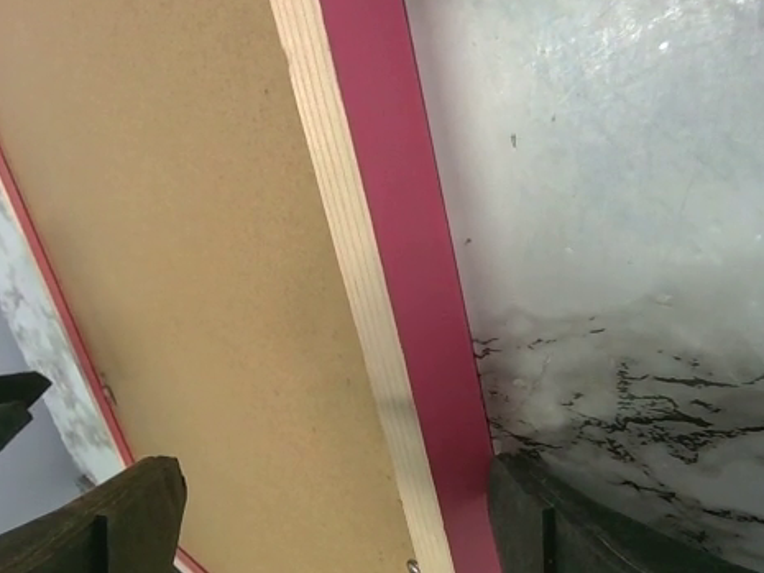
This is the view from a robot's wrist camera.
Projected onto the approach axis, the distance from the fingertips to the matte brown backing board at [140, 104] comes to 13.4 centimetres.
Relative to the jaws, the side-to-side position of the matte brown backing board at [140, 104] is 6.9 centimetres left.
